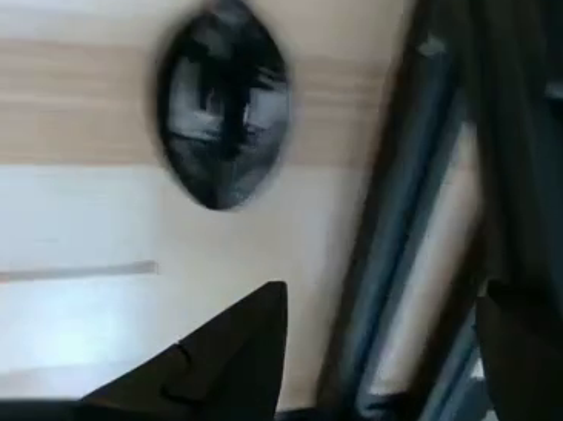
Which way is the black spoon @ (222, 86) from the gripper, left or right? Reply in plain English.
Relative to the gripper, the black spoon @ (222, 86) is on the left.
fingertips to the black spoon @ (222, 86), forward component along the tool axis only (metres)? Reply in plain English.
Ignoring sideways offset, the black spoon @ (222, 86) is ahead of the fingertips along the tool axis by 0.045m.
